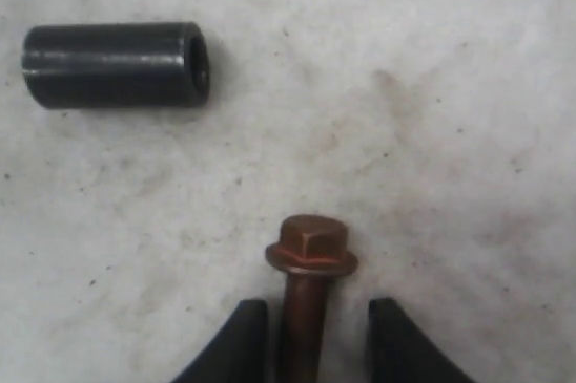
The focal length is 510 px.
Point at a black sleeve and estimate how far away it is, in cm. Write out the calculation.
Pixel: (114, 64)
Edge pixels: (115, 25), (115, 107)
Apparent size = 107 − 25 = 82 px
Real size ≈ 1.7 cm
Depth = focal length × real size / apparent size = 510 × 1.7 / 82 = 10.6 cm
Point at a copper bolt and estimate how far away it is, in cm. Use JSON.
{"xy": [309, 254], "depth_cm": 10.5}
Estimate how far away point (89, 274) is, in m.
0.12
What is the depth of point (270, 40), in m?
0.12
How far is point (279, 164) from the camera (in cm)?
11.9
